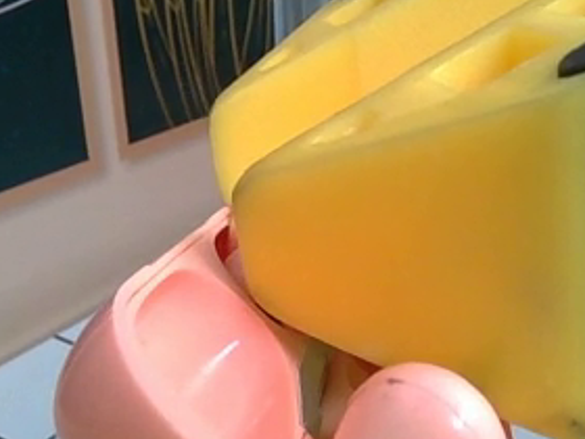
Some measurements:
The distance between the lens and the coral-pink plastic charging case at <180, 417> is 62 millimetres.
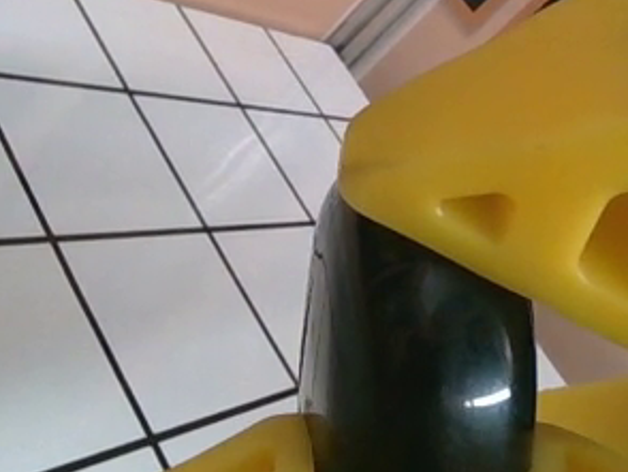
The distance between the lens and point <473, 99> is 77 millimetres.
